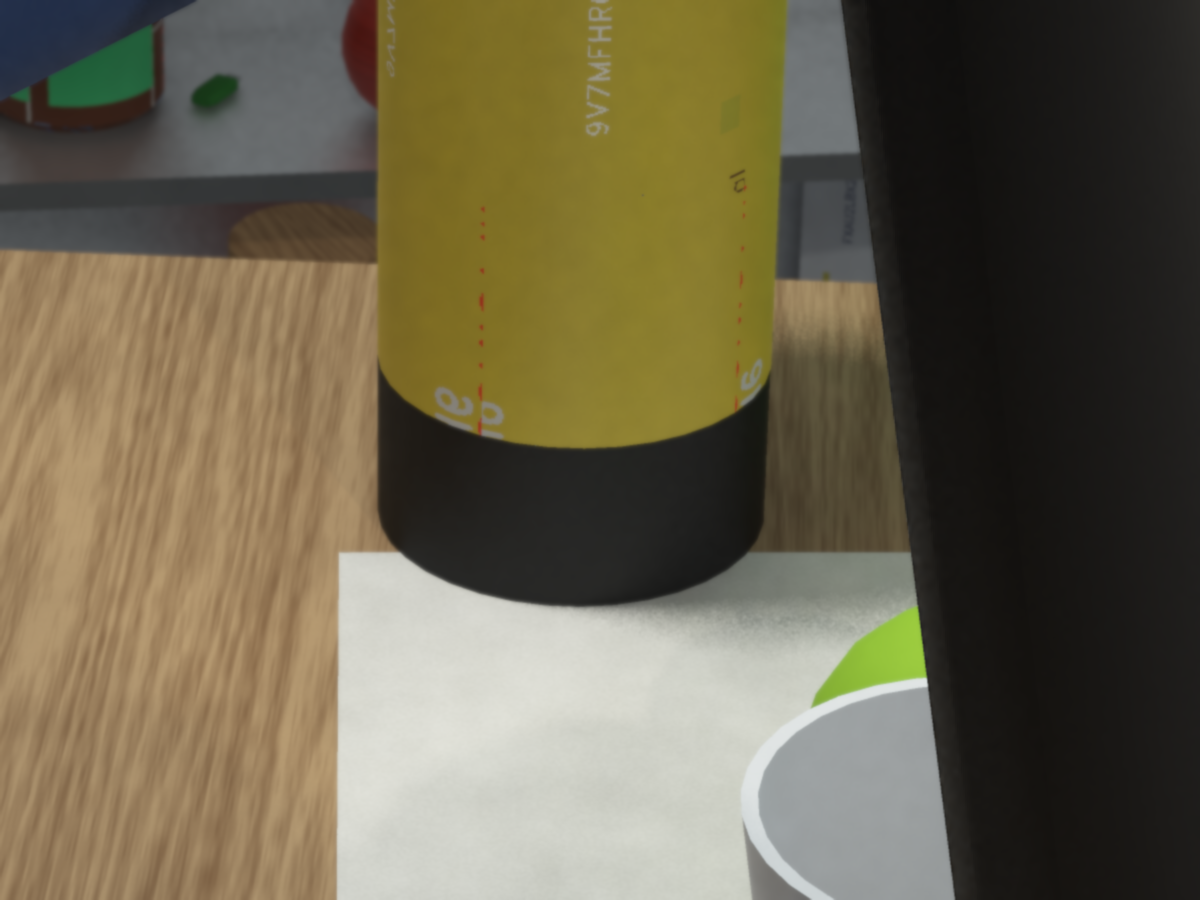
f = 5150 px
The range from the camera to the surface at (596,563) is 1.127m.
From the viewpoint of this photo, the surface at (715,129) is 1.087m away.
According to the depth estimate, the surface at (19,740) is 1.080m from the camera.
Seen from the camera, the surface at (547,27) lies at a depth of 1.065m.
